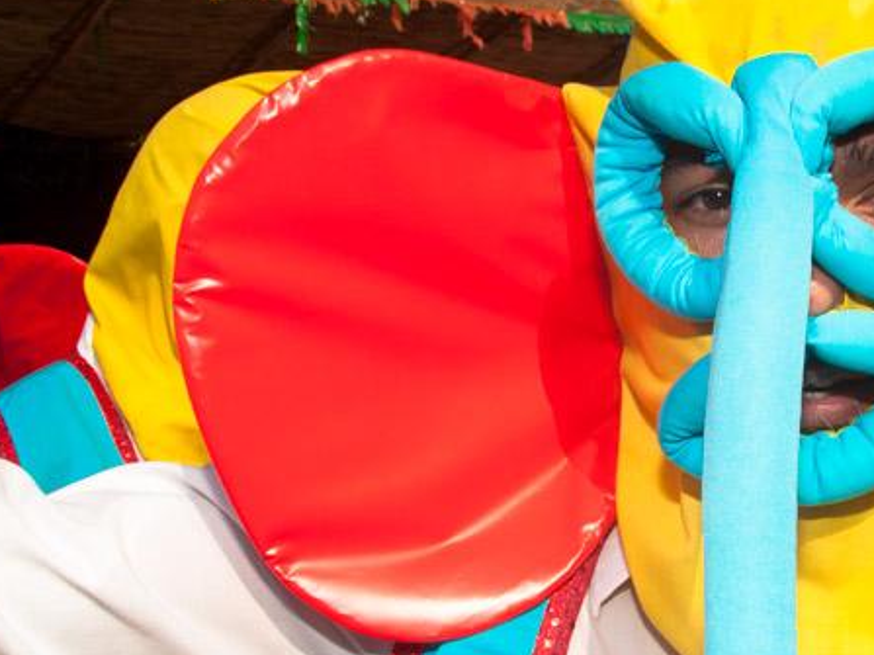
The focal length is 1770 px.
Distance from point 401,280 to the red ear of mask at 403,339 in cm?
Around 2.1 cm.

Tell me how far into the scene the red ear of mask at 403,339 sits, measured from the camera. [cm]
Around 62.6 cm.

Measure the straight-line distance from point 599,331 to point 292,489. [cm]
Around 13.7 cm.

How far away from the viewer does point 304,331 sit in cm?
Around 59.9 cm.

What's the camera's distance to point 292,489 in cm?
Around 58.3 cm.

Quick one: depth of point 599,331 in cm?
Around 66.3 cm.

I want to know how far point 401,280 is from the camera. [cm]
Around 62.4 cm.

